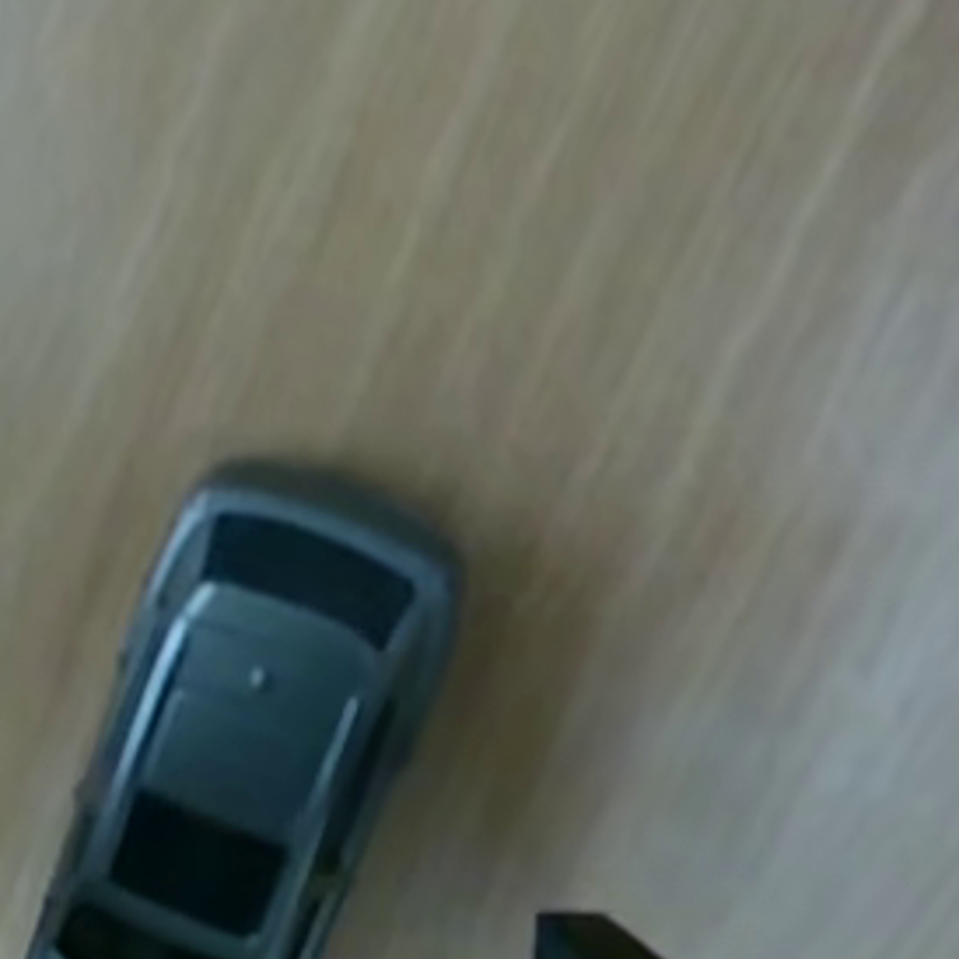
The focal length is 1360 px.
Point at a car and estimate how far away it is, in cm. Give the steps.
Location: (288, 638)
Opposite edges: (95, 747), (362, 854)
Apparent span = √((362 - 95)² + (854 - 747)²) = 288 px
Physical span ≈ 2.5 cm
Distance from the camera = focal length × physical span / apparent span = 1360 × 2.5 / 288 = 11.8 cm
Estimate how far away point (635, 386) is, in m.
0.12
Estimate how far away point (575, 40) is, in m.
0.11
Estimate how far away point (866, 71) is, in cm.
11.1
